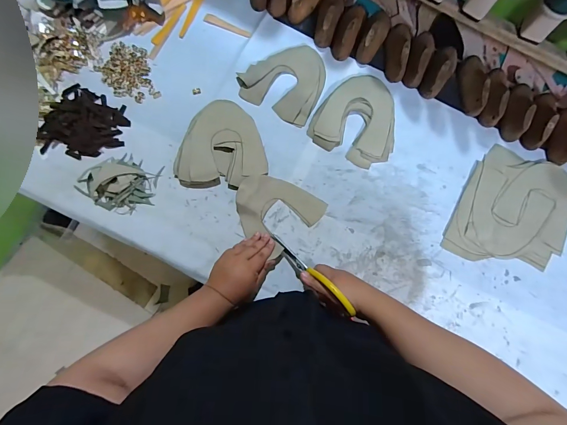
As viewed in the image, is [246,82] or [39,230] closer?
[246,82]

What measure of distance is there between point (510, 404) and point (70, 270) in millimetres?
1571

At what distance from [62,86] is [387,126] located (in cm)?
68.8

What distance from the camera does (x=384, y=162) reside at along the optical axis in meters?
0.65

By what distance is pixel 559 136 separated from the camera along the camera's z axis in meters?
0.64

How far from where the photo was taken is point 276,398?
23.9 centimetres

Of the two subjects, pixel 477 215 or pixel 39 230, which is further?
pixel 39 230

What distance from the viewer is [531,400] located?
0.34 m

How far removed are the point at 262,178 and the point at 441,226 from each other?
377 millimetres

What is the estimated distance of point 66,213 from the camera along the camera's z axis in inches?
23.97

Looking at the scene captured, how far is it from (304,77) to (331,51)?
0.308 feet

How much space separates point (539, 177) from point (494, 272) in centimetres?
22.8

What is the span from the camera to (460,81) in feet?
2.23

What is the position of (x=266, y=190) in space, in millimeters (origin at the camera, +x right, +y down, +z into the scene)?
(-34, -44, 616)

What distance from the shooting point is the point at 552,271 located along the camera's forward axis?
618 mm

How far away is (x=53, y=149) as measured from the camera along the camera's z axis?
0.61 m

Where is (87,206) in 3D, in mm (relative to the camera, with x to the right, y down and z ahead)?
(-382, -12, 599)

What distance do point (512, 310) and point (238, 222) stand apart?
562 millimetres

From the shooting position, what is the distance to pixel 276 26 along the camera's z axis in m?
0.70

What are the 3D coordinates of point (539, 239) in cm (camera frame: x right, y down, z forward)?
(52.0, 5.6, 62.7)
